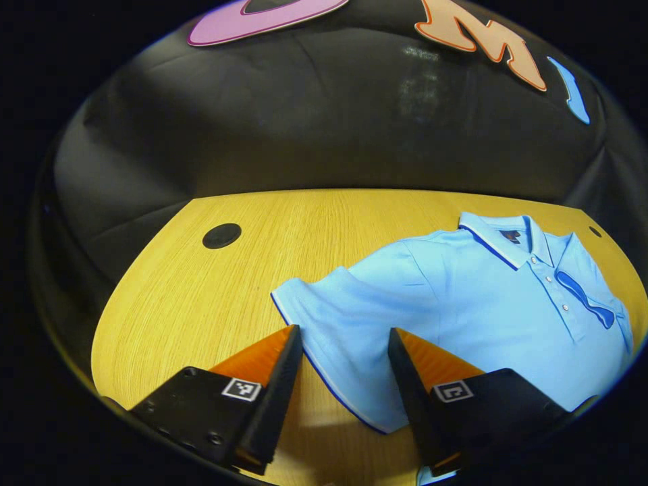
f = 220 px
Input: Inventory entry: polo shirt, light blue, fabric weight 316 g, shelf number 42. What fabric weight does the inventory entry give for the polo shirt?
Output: 316 g
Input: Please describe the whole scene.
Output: A light blue polo shirt with darker blue trim lies on a wooden table, with two black and orange gripper fingers reaching towards it. Behind the table is a black covering with large colourful letters on it. The view is rounded, with dark corners, as through a wide-angle lens.
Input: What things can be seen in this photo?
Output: A polo shirt, a wooden table, gripper fingers and colourful letters
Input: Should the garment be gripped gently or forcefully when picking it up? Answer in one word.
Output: Gently
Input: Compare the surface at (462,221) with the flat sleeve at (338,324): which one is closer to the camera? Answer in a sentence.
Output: Depth-wise, of the surface at (462,221) and the flat sleeve at (338,324), the nearer is the flat sleeve at (338,324).
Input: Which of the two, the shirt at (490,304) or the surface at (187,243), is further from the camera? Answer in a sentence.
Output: In this photo, of the shirt at (490,304) and the surface at (187,243), the more distant one is the surface at (187,243).
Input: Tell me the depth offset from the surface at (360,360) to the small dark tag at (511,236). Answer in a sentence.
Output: The additional distance from the camera to the small dark tag at (511,236), beyond the surface at (360,360), is 87 mm.
